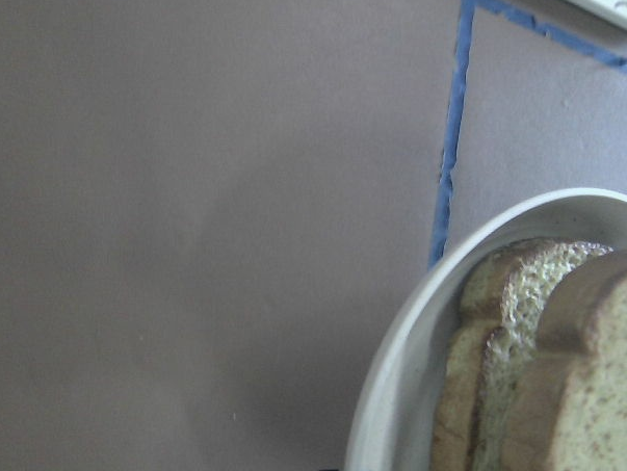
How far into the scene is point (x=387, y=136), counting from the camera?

About 9.6 inches.

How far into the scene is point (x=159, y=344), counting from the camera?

About 7.8 inches.

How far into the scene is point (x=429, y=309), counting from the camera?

About 6.7 inches.

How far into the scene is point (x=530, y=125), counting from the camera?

About 11.0 inches.

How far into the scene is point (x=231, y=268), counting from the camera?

About 8.3 inches.

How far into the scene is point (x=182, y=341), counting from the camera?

About 7.9 inches.

